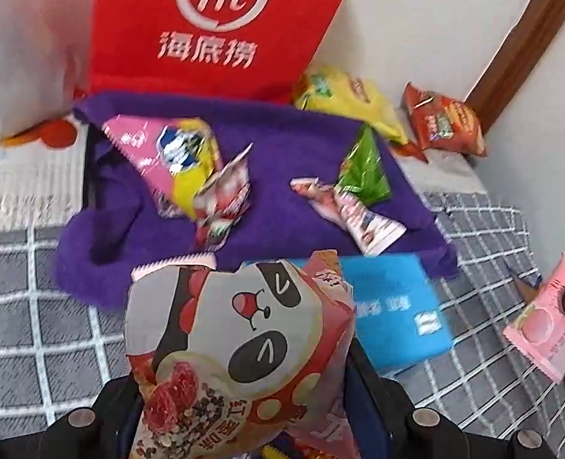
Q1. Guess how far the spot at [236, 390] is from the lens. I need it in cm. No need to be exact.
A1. 8 cm

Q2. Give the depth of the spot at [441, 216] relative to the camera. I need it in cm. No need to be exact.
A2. 44 cm

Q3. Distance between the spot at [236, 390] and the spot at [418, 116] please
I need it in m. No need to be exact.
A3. 0.59 m

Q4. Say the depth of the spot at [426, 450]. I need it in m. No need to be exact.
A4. 0.06 m

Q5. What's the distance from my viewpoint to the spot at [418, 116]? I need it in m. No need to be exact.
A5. 0.57 m

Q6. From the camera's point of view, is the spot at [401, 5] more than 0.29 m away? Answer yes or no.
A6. yes

